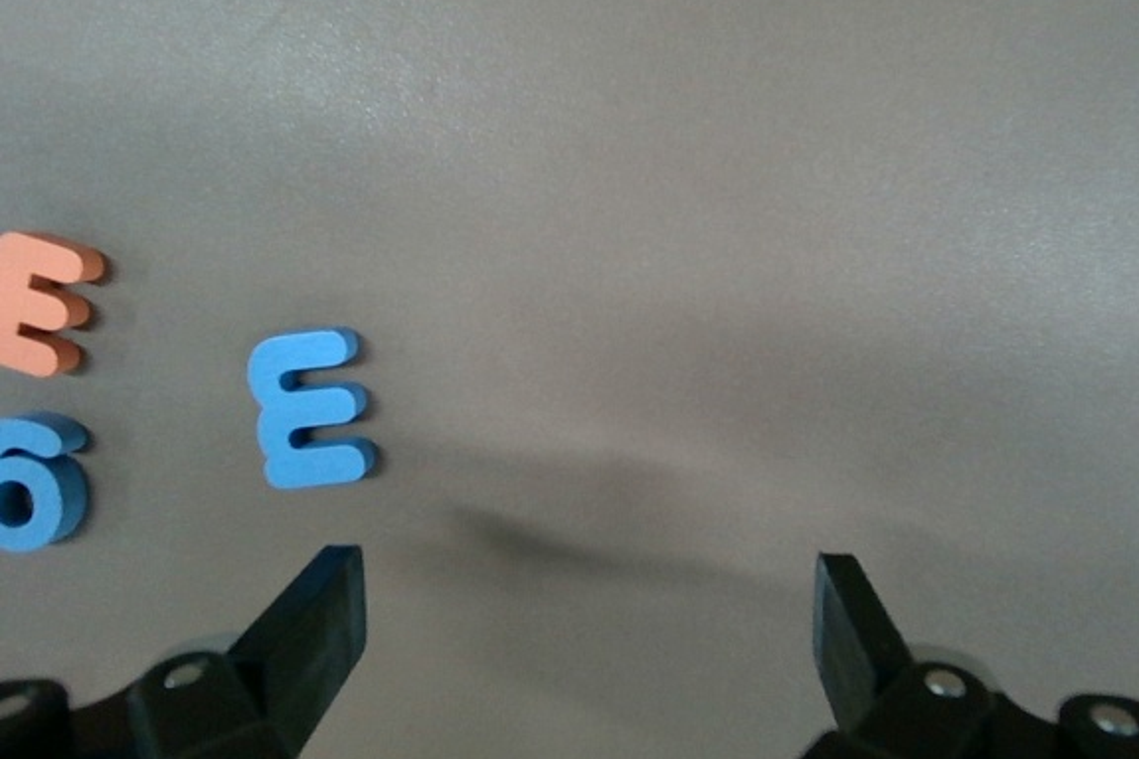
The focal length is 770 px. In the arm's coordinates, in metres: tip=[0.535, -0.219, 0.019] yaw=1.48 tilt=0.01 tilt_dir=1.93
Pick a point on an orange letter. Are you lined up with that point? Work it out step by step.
Orange letter: at (36, 261)
Going straight down, the gripper lands at: (596, 539)
Error right in the image ≈ -0.128 m
Error up in the image ≈ 0.072 m
Image right, in the arm's axes = (cos(yaw), sin(yaw)) = (cos(1.48), sin(1.48)) = (0.091, 0.996)
Image up, in the arm's axes = (-sin(yaw), cos(yaw)) = (-0.996, 0.091)
Move = error right * image right + error up * image up = -0.128 * (0.091, 0.996) + 0.072 * (-0.996, 0.091) = (-0.083, -0.121) m
Target = tip + move = (0.535, -0.219) + (-0.083, -0.121) = (0.452, -0.340) m
Length of the move = sqrt((-0.083)^2 + (-0.121)^2) = 0.147 m
Lined up (within 0.02 m)? 0.147 >= 0.02, so no
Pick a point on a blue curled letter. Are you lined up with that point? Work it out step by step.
Blue curled letter: at (301, 463)
Going straight down, the gripper lands at: (596, 539)
Error right in the image ≈ -0.069 m
Error up in the image ≈ 0.023 m
Image right, in the arm's axes = (cos(yaw), sin(yaw)) = (cos(1.48), sin(1.48)) = (0.091, 0.996)
Image up, in the arm's axes = (-sin(yaw), cos(yaw)) = (-0.996, 0.091)
Move = error right * image right + error up * image up = -0.069 * (0.091, 0.996) + 0.023 * (-0.996, 0.091) = (-0.029, -0.067) m
Target = tip + move = (0.535, -0.219) + (-0.029, -0.067) = (0.506, -0.286) m
Length of the move = sqrt((-0.029)^2 + (-0.067)^2) = 0.073 m
Lined up (within 0.02 m)? 0.073 >= 0.02, so no
